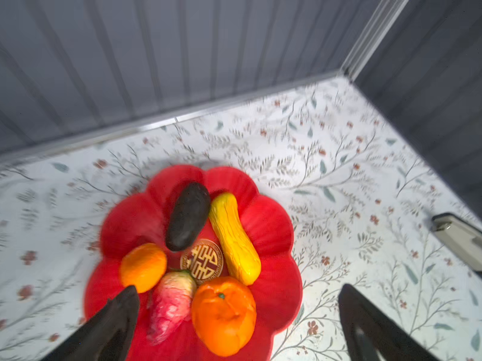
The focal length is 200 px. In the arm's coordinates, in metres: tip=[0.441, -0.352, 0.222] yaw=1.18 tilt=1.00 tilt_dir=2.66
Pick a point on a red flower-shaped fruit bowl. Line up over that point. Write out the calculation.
Red flower-shaped fruit bowl: at (136, 222)
Spot straight below the gripper: (218, 302)
Gap right in the picture ~ -0.110 m
Gap up in the picture ~ 0.089 m
Picture right, in the arm's axes = (cos(yaw), sin(yaw)) = (cos(1.18), sin(1.18)) = (0.381, 0.925)
Picture up, in the arm's axes = (-sin(yaw), cos(yaw)) = (-0.925, 0.381)
Move = gap right * picture right + gap up * picture up = -0.110 * (0.381, 0.925) + 0.089 * (-0.925, 0.381) = (-0.124, -0.068) m
Target = tip + move = (0.441, -0.352) + (-0.124, -0.068) = (0.317, -0.420) m
Length of the move = sqrt((-0.124)**2 + (-0.068)**2) = 0.141 m
Lined up to begin with (within 0.02 m)? 0.141 >= 0.02, so no
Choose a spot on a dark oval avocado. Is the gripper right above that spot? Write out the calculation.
Dark oval avocado: at (188, 218)
Spot straight below the gripper: (218, 302)
Gap right in the picture ~ -0.041 m
Gap up in the picture ~ 0.091 m
Picture right, in the arm's axes = (cos(yaw), sin(yaw)) = (cos(1.18), sin(1.18)) = (0.381, 0.925)
Picture up, in the arm's axes = (-sin(yaw), cos(yaw)) = (-0.925, 0.381)
Move = gap right * picture right + gap up * picture up = -0.041 * (0.381, 0.925) + 0.091 * (-0.925, 0.381) = (-0.100, -0.003) m
Target = tip + move = (0.441, -0.352) + (-0.100, -0.003) = (0.341, -0.355) m
Length of the move = sqrt((-0.100)**2 + (-0.003)**2) = 0.100 m
Lined up (within 0.02 m)? 0.100 >= 0.02, so no
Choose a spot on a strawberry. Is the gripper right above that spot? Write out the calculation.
Strawberry: at (176, 287)
Spot straight below the gripper: (218, 302)
Gap right in the picture ~ -0.046 m
Gap up in the picture ~ 0.015 m
Picture right, in the arm's axes = (cos(yaw), sin(yaw)) = (cos(1.18), sin(1.18)) = (0.381, 0.925)
Picture up, in the arm's axes = (-sin(yaw), cos(yaw)) = (-0.925, 0.381)
Move = gap right * picture right + gap up * picture up = -0.046 * (0.381, 0.925) + 0.015 * (-0.925, 0.381) = (-0.031, -0.037) m
Target = tip + move = (0.441, -0.352) + (-0.031, -0.037) = (0.410, -0.389) m
Length of the move = sqrt((-0.031)**2 + (-0.037)**2) = 0.048 m
Lined up (within 0.02 m)? 0.048 >= 0.02, so no
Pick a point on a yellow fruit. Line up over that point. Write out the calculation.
Yellow fruit: at (144, 263)
Spot straight below the gripper: (218, 302)
Gap right in the picture ~ -0.084 m
Gap up in the picture ~ 0.037 m
Picture right, in the arm's axes = (cos(yaw), sin(yaw)) = (cos(1.18), sin(1.18)) = (0.381, 0.925)
Picture up, in the arm's axes = (-sin(yaw), cos(yaw)) = (-0.925, 0.381)
Move = gap right * picture right + gap up * picture up = -0.084 * (0.381, 0.925) + 0.037 * (-0.925, 0.381) = (-0.066, -0.064) m
Target = tip + move = (0.441, -0.352) + (-0.066, -0.064) = (0.375, -0.416) m
Length of the move = sqrt((-0.066)**2 + (-0.064)**2) = 0.092 m
Lined up to begin with (within 0.02 m)? 0.092 >= 0.02, so no
